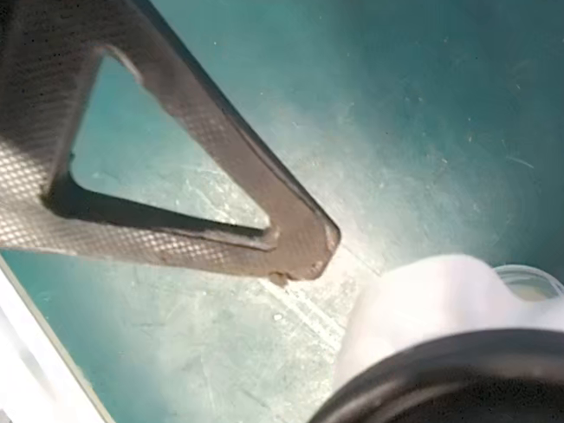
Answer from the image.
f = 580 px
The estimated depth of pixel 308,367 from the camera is 271 mm.
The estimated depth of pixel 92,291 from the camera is 309 mm.
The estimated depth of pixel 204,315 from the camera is 289 mm.
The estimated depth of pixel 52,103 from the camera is 136 mm.
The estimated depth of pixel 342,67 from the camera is 262 mm.
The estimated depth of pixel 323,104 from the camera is 265 mm.
